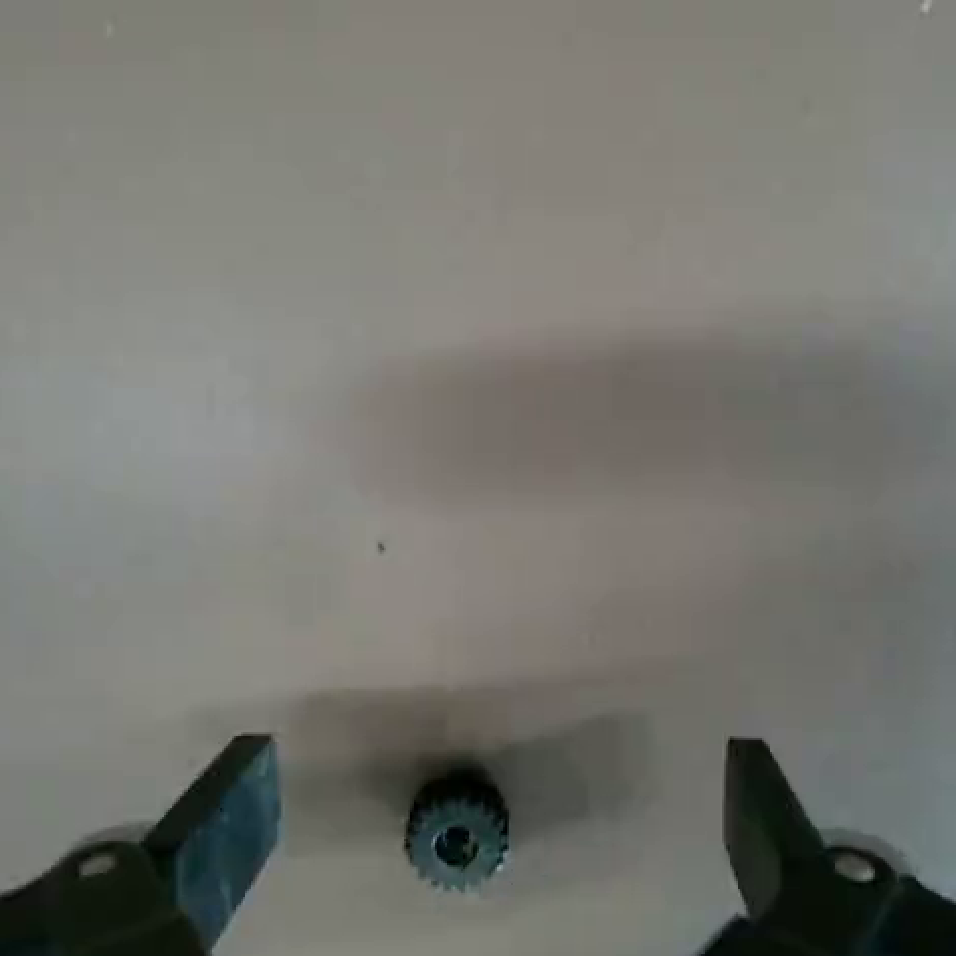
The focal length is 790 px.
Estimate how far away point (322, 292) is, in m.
0.160
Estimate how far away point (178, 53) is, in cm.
15.4
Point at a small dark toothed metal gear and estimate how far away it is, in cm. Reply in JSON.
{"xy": [455, 837], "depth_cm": 16.5}
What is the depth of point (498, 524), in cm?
16.6
